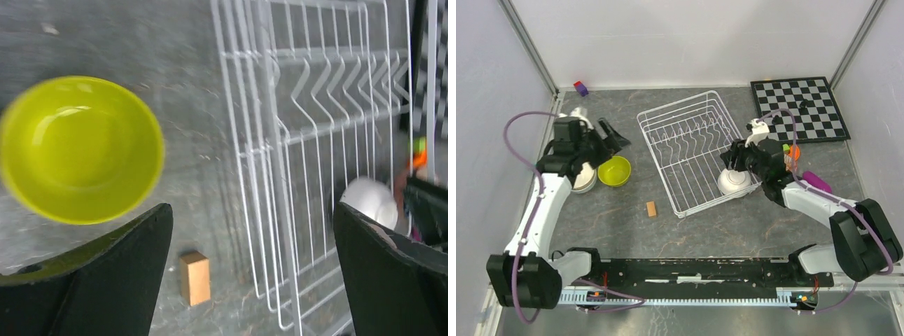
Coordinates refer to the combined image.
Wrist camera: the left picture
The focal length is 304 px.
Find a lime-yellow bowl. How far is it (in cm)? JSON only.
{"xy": [80, 147], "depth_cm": 26.3}
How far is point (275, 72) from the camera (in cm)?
39.3
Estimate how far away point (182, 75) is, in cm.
31.9
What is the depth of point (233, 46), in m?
0.35
